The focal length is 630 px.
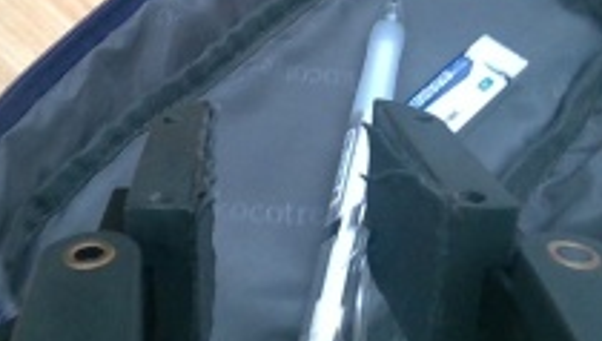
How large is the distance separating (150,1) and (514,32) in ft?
0.393

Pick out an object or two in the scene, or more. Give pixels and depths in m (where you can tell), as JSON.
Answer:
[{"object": "small white-and-blue eraser", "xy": [468, 81], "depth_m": 0.195}, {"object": "clear pen", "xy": [362, 150]}]

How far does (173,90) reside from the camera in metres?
0.188

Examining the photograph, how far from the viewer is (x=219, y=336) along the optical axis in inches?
6.49

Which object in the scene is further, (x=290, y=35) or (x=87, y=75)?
(x=290, y=35)

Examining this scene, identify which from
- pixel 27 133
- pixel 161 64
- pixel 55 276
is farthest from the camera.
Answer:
pixel 161 64

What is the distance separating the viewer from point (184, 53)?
19.1 centimetres

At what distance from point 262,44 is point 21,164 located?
0.085 metres

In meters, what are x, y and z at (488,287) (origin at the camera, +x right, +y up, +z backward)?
(0.021, -0.013, -0.076)

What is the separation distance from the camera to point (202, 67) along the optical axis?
192 millimetres

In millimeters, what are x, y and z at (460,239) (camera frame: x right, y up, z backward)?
(18, -8, -74)

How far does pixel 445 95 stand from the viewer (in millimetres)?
193

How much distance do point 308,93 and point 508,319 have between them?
0.435 feet

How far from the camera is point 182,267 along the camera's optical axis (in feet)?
0.242

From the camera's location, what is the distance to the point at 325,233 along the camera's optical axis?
0.584 feet

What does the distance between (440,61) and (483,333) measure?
0.139 m

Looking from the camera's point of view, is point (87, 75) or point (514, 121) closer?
point (87, 75)

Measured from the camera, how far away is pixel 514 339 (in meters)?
0.073
